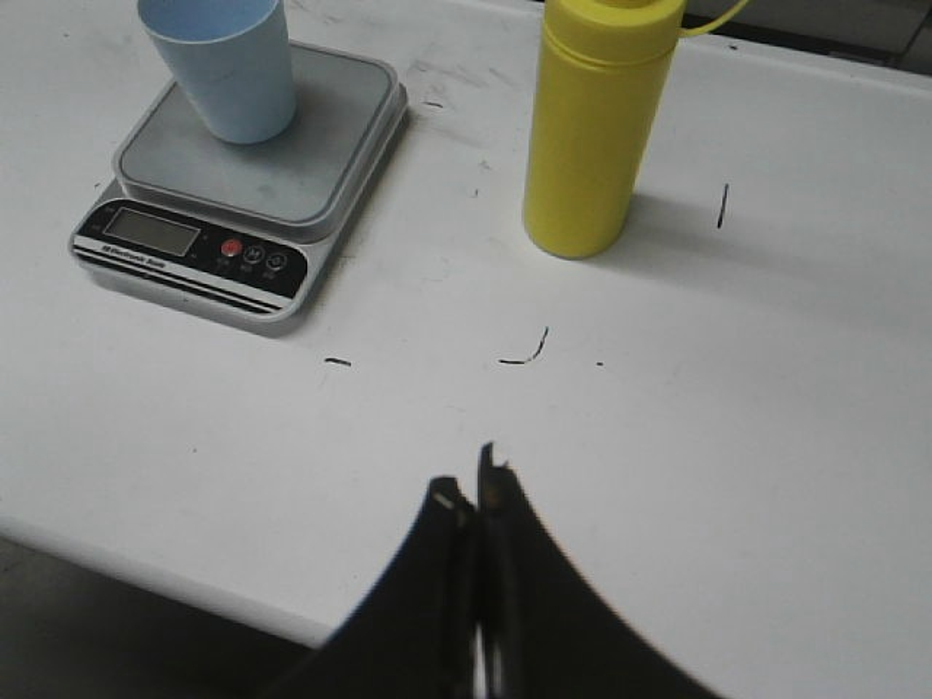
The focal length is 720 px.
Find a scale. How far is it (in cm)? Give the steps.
Location: (214, 229)
Opposite edges: (140, 121), (347, 227)
Size in pixels = sqrt((347 - 140)^2 + (227 - 121)^2) = 233 px
Real size ≈ 14.9 cm
Distance = focal length * real size / size in pixels = 720 * 14.9 / 233 = 46.0 cm
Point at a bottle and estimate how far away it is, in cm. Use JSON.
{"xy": [606, 50], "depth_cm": 30.7}
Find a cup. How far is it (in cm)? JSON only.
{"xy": [224, 50], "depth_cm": 36.6}
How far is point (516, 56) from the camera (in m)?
0.54
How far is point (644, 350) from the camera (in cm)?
41.2
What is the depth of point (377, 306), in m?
0.42
